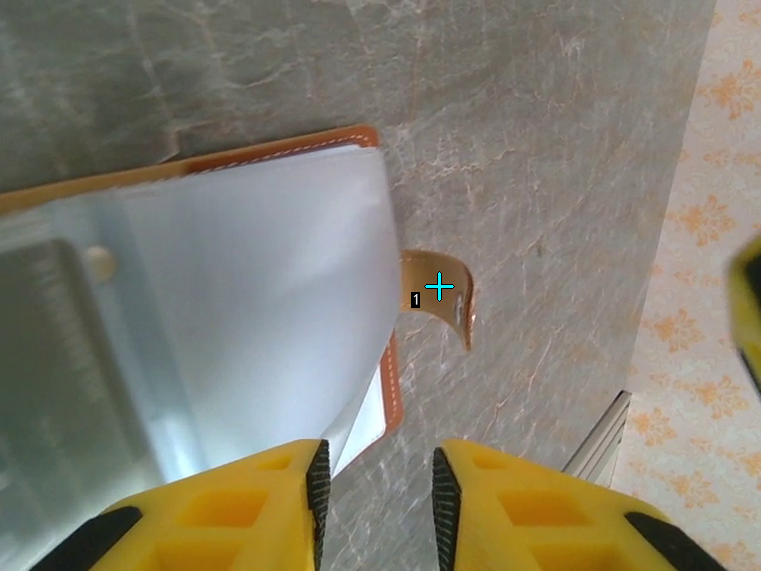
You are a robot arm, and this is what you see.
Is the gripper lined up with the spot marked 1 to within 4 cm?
Yep
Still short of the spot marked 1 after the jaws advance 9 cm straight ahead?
Nope
